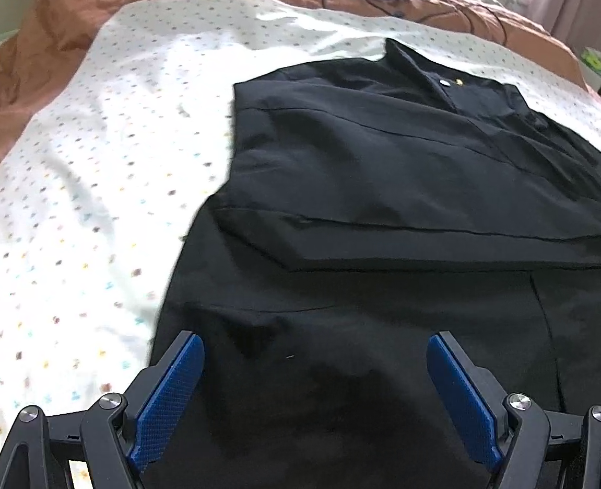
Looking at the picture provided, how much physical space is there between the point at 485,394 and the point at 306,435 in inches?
4.33

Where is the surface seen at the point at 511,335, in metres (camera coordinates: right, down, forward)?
(0.148, 0.064, 0.187)

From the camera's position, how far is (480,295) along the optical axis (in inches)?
8.12

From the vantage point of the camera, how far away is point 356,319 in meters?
0.193

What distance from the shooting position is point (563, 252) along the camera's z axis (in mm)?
232

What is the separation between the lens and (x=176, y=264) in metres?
0.205

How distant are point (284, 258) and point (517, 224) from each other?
0.700 feet

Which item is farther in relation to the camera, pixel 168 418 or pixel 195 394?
pixel 195 394

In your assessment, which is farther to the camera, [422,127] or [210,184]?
[422,127]

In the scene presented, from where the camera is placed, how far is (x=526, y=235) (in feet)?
0.791

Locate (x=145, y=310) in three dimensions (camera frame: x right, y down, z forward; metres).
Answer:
(-0.104, 0.044, 0.196)

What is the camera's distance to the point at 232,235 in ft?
0.724

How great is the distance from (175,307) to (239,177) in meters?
0.112

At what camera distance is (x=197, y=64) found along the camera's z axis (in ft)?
1.343

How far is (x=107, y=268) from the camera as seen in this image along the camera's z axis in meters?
0.214

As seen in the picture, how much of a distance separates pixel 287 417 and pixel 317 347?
4.3 centimetres

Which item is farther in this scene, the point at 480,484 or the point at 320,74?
the point at 320,74
